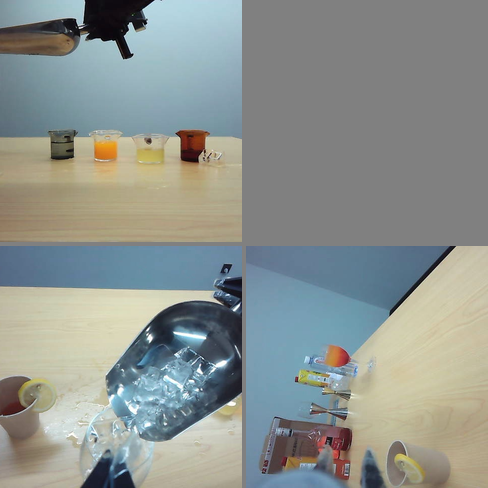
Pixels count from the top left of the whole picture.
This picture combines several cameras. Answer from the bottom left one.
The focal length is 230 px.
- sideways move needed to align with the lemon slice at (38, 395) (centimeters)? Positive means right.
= -13.8
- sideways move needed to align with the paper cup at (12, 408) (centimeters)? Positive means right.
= -20.2
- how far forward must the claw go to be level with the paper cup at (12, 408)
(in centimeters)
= 24.3
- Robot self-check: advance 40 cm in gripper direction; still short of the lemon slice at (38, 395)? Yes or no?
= no
